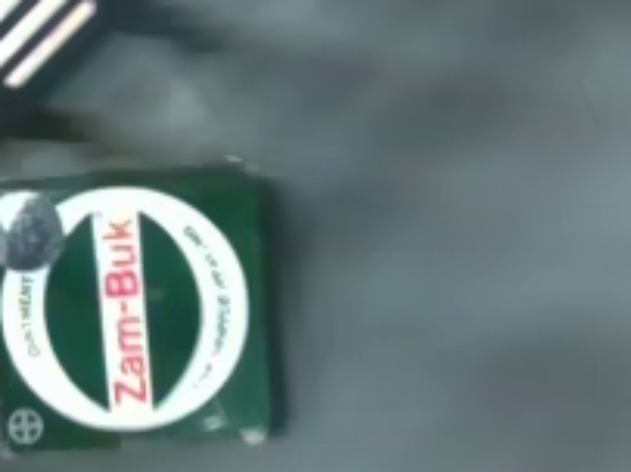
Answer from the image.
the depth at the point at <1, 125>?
23.9 centimeters

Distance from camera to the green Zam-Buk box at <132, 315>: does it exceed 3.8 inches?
Yes

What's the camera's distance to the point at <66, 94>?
24.5 centimeters

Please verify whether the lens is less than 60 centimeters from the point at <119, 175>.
Yes

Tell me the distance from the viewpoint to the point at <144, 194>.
22.6 centimeters

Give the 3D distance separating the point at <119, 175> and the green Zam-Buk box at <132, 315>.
3.2 centimeters

